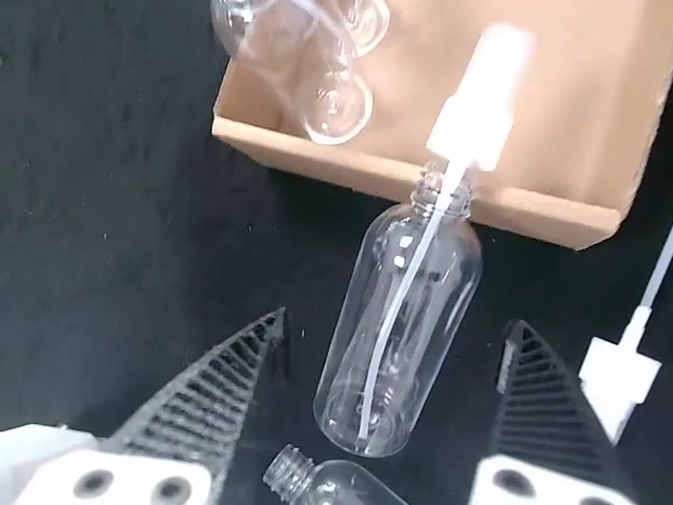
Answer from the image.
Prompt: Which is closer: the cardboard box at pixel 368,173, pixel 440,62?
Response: Going with the cardboard box at pixel 368,173.

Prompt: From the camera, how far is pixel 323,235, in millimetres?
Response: About 230 millimetres.

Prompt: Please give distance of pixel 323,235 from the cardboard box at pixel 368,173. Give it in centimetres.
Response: Estimated: 6.1 centimetres.

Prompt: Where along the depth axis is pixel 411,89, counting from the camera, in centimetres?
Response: I'd say 22.0 centimetres.

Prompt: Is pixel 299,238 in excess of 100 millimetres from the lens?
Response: Yes.

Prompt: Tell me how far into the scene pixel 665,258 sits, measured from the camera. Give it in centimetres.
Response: About 18.8 centimetres.

